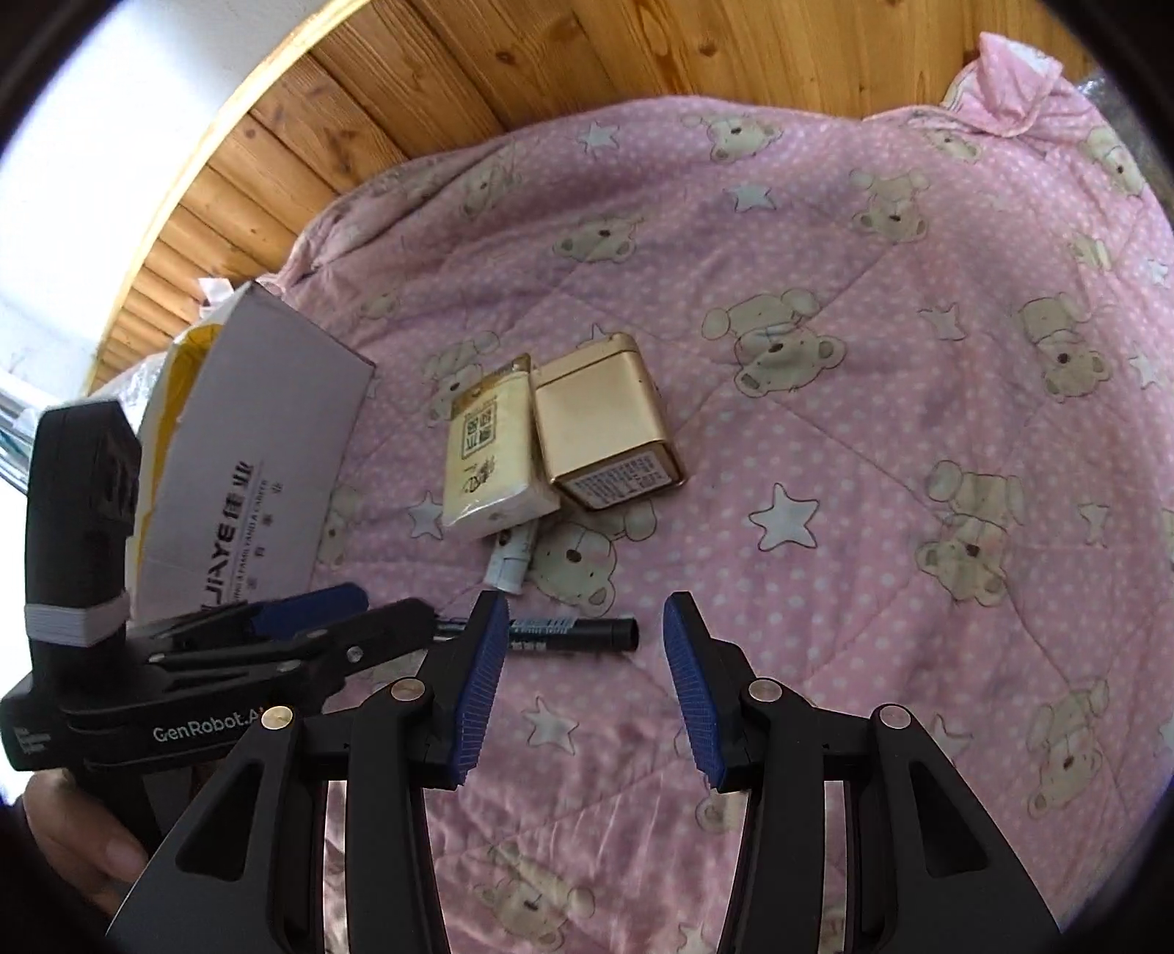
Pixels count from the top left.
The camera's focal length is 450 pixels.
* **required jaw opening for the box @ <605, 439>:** 2 in
